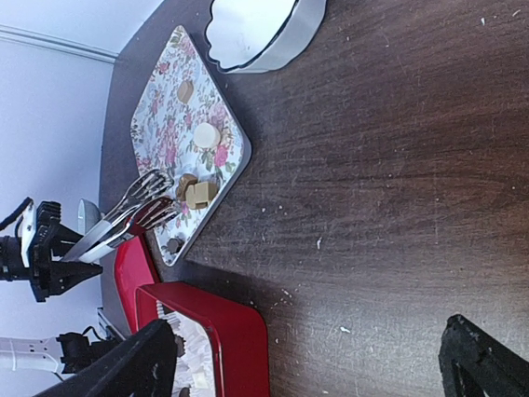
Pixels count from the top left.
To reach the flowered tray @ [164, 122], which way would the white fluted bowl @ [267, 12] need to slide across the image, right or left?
left
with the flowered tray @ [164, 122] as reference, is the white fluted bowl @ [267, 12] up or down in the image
up
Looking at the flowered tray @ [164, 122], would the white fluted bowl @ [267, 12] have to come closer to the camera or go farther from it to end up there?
farther
